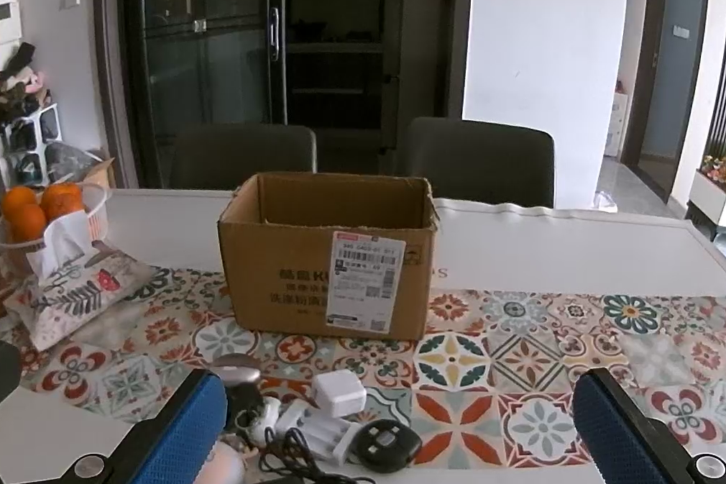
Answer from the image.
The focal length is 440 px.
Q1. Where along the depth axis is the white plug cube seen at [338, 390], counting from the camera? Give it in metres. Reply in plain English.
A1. The camera sees the white plug cube seen at [338, 390] at a depth of 0.413 m.

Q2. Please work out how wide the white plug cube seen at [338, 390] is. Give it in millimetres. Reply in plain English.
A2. To fit around the white plug cube seen at [338, 390], the fingers should spread 50 mm.

